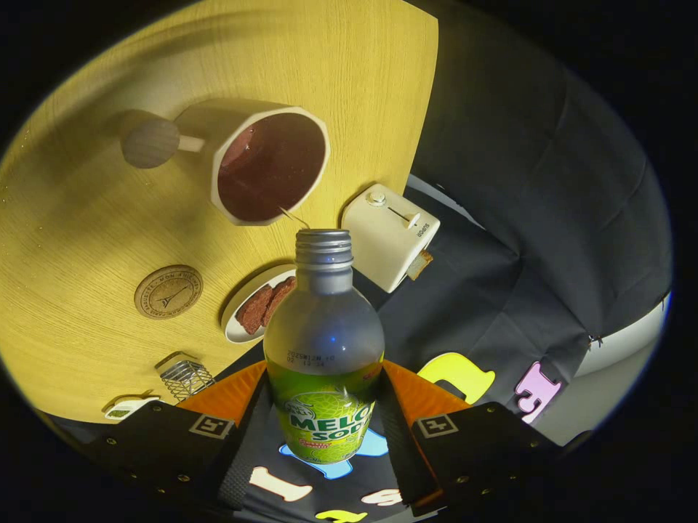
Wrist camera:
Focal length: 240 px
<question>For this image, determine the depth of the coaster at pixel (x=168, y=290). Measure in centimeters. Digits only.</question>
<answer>21.6</answer>
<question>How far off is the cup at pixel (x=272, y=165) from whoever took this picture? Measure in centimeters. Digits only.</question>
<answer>15.8</answer>
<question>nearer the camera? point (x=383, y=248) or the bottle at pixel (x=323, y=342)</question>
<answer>bottle at pixel (x=323, y=342)</answer>
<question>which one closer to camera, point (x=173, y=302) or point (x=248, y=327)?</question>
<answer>point (x=173, y=302)</answer>
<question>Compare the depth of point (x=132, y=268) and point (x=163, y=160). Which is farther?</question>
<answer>point (x=132, y=268)</answer>
